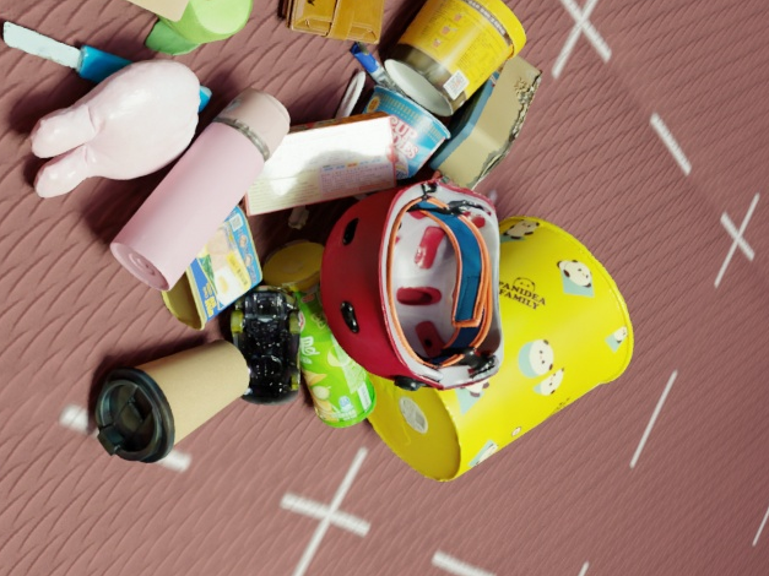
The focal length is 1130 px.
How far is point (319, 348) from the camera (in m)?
1.164
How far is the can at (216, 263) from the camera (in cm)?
106.8
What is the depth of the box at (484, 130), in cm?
124.6
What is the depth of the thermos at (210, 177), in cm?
100.9
